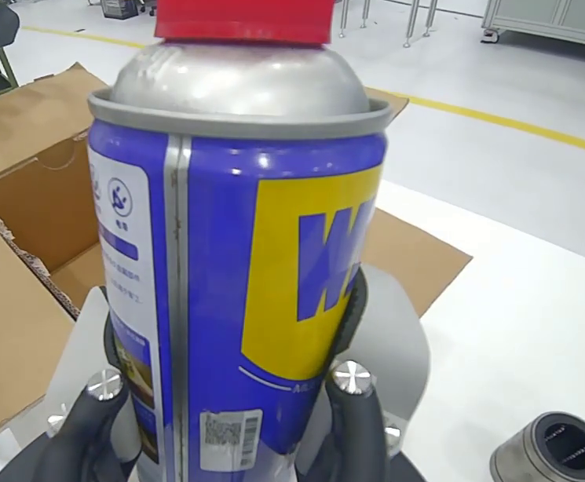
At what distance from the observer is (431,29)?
3482mm

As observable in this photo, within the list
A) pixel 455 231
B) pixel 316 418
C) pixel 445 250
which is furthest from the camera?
pixel 455 231

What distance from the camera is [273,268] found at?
6.9 cm

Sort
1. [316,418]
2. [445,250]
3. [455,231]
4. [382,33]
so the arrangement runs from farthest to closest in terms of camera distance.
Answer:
1. [382,33]
2. [455,231]
3. [445,250]
4. [316,418]

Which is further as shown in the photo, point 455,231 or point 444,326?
point 455,231

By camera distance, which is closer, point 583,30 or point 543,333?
point 543,333

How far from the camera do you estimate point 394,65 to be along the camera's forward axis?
9.664 ft

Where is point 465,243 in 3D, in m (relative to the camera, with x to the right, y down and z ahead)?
(0.217, 0.006, 0.524)

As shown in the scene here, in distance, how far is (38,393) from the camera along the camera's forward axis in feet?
0.595

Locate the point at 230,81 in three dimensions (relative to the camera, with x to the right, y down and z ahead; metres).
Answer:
(-0.011, -0.026, 0.064)

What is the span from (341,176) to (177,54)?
0.036 metres

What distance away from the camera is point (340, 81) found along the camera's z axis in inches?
2.92

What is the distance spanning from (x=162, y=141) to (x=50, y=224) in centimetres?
47.1

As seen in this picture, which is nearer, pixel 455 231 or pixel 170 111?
pixel 170 111

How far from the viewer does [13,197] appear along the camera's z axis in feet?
1.266

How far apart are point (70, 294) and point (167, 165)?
18.12 inches

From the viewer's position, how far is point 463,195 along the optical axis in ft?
5.840

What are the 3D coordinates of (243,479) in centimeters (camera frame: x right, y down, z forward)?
(-1.2, 6.4, 9.1)

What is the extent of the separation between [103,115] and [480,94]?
2.885 meters

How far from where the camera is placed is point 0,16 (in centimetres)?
38.6

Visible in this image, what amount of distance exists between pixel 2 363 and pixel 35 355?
2.1 centimetres

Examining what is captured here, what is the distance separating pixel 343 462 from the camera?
0.067 meters
